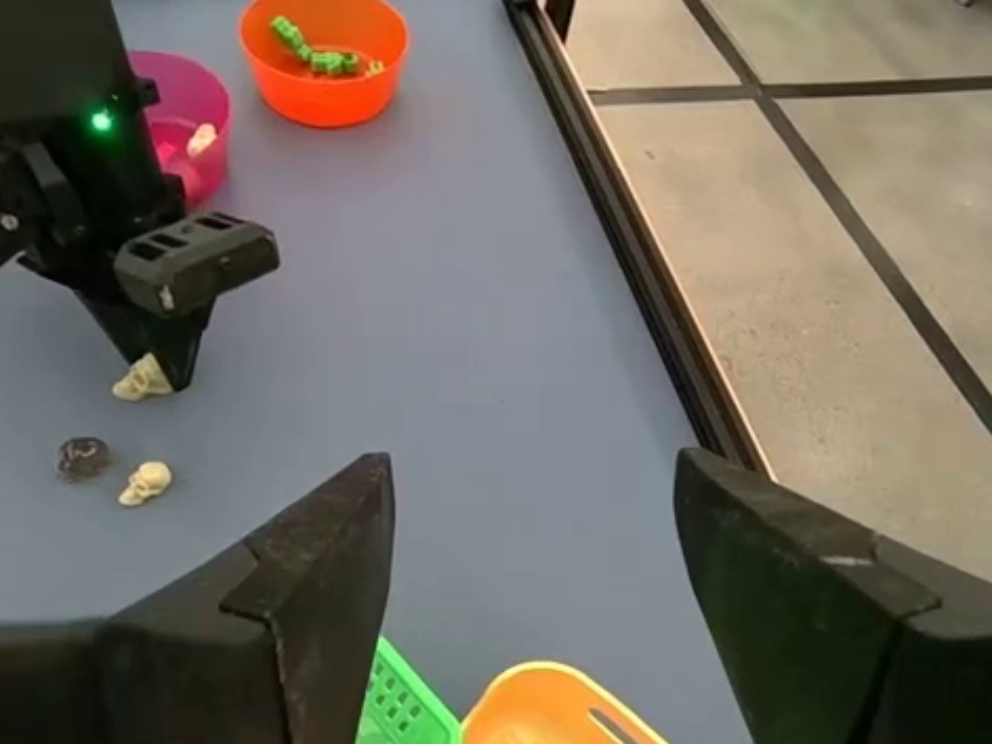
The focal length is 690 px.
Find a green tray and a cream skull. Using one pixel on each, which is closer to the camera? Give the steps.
Green tray: at (408, 726), depth ~ 26.9 cm
Cream skull: at (150, 480), depth ~ 32.2 cm
Compare the depths: 26.9 < 32.2
Closer: green tray
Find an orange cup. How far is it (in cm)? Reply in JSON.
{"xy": [337, 97], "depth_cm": 46.0}
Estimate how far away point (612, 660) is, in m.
0.316
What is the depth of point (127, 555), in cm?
31.3
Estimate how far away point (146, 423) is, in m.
0.349
